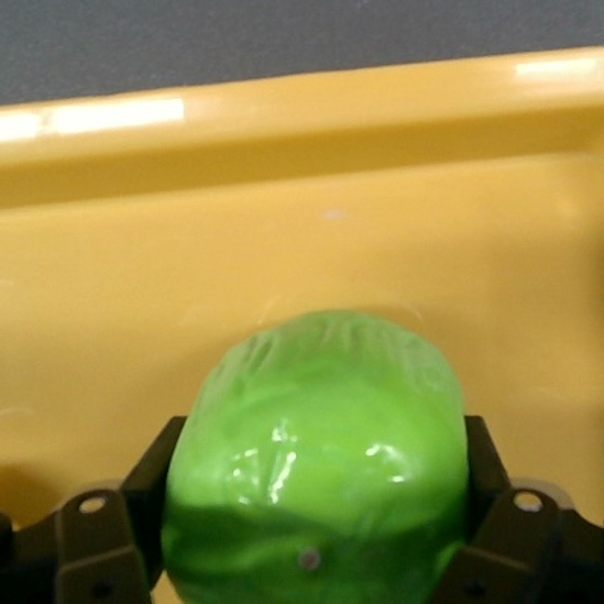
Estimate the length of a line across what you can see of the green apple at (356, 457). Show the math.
Real size ≈ 6.1 cm
Edges: (172, 457), (468, 457)
Apparent size = 468 − 172 = 296 px
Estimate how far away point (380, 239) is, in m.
0.170
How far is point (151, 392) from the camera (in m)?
0.171
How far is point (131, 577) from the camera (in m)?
0.087
